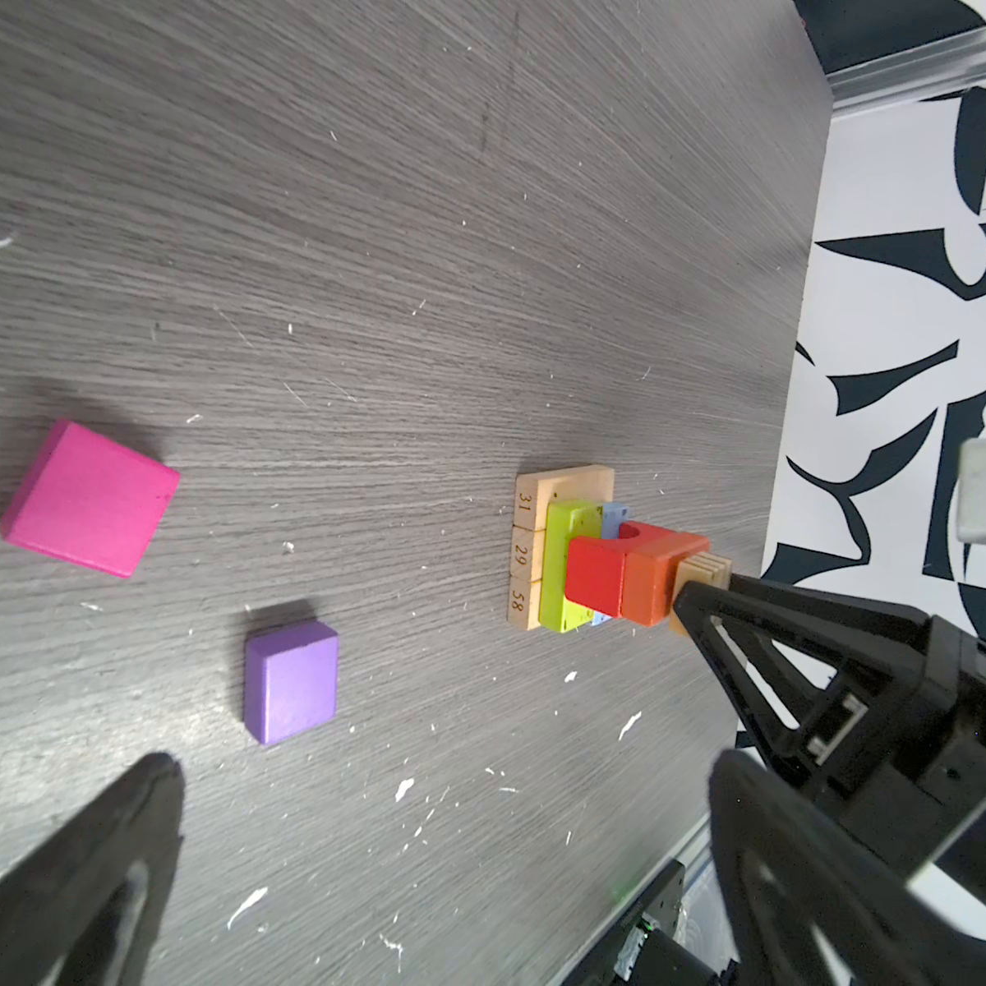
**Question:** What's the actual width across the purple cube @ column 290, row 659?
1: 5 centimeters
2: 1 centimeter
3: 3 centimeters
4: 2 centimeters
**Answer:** 3: 3 centimeters

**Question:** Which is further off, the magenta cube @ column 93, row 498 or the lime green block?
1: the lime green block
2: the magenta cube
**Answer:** 1: the lime green block

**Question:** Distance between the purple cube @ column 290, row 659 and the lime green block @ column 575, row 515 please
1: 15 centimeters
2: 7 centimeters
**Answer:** 1: 15 centimeters

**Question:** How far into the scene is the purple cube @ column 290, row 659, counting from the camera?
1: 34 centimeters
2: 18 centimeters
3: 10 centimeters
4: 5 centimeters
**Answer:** 2: 18 centimeters

